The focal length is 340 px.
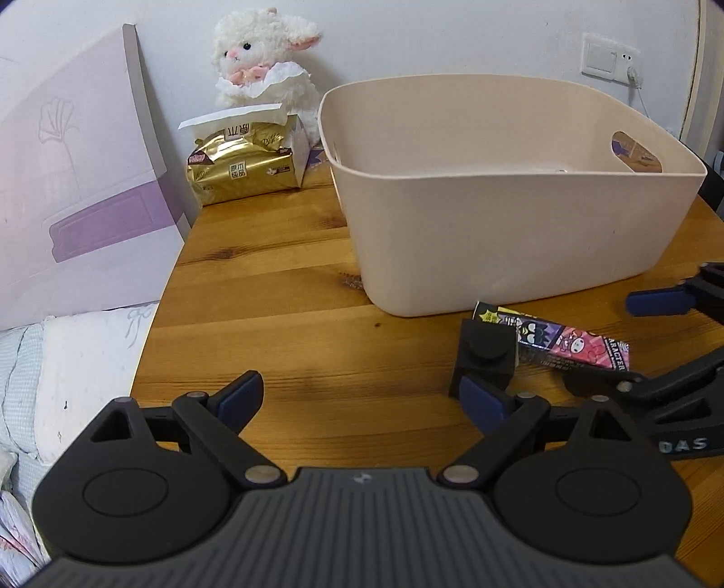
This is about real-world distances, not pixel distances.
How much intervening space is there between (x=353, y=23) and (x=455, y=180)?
0.473 meters

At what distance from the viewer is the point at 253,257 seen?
0.307 m

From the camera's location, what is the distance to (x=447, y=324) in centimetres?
23.2

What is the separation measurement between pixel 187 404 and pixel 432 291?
0.506 feet

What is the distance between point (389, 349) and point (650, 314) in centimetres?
19.3

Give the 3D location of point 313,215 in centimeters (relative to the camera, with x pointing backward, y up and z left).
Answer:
(-33.8, 8.2, 5.1)

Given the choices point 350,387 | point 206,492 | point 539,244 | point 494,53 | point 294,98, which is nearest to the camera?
point 206,492

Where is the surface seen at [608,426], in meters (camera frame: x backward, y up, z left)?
(-0.073, -0.038, -0.071)

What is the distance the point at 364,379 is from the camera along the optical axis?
0.213m

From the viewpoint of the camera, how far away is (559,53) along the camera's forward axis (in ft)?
1.399

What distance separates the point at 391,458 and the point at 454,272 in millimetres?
112

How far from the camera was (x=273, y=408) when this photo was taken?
0.206 m

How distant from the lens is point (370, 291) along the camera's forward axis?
228 mm

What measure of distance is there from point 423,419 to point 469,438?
3.0cm

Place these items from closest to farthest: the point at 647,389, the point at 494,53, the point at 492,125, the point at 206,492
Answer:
the point at 206,492 < the point at 647,389 < the point at 492,125 < the point at 494,53

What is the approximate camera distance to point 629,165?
247 millimetres

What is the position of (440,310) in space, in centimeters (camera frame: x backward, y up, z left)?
(-22.3, -1.0, -5.2)

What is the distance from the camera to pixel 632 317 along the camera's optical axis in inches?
8.17

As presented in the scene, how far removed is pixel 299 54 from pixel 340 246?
38.6 cm

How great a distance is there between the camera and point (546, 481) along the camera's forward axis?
52mm

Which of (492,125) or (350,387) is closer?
(350,387)

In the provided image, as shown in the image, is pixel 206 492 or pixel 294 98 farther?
pixel 294 98

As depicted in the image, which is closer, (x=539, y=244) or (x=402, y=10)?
(x=539, y=244)
